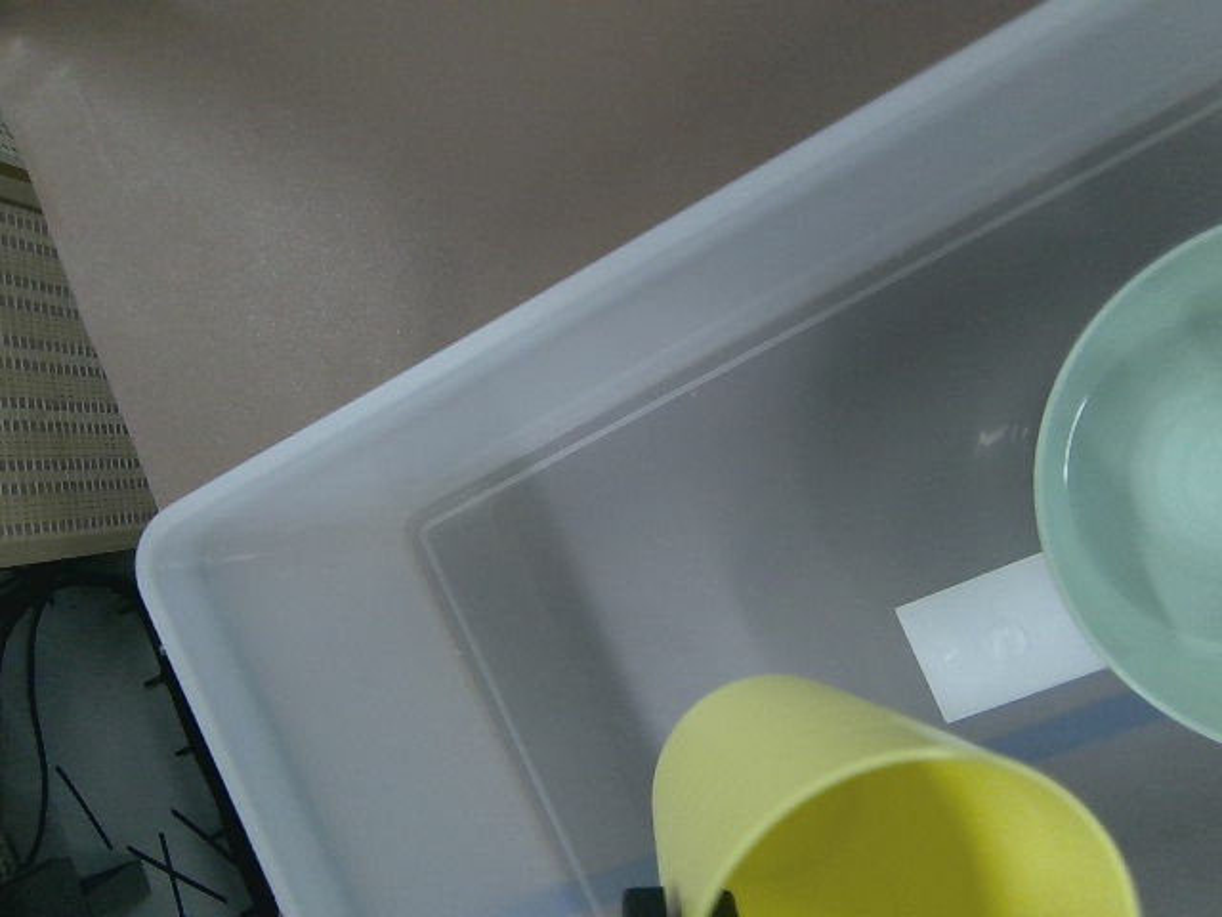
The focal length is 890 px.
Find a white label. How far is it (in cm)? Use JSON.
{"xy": [995, 639], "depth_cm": 24.6}
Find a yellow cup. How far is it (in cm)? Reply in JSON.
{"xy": [753, 778], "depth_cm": 17.8}
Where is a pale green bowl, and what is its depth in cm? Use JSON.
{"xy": [1131, 434], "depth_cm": 23.4}
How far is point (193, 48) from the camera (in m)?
0.306
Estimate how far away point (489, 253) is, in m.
0.281
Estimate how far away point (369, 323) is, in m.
0.291
